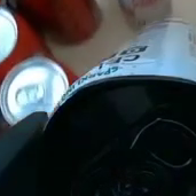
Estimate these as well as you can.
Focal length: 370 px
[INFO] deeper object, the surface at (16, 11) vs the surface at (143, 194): The surface at (16, 11)
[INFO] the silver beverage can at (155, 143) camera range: 8.7 cm
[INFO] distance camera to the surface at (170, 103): 8.4 cm
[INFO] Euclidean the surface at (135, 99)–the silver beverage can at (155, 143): 1.2 cm
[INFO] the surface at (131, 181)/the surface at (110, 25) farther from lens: The surface at (110, 25)
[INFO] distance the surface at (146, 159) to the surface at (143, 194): 0.9 cm
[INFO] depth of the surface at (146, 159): 8.9 cm
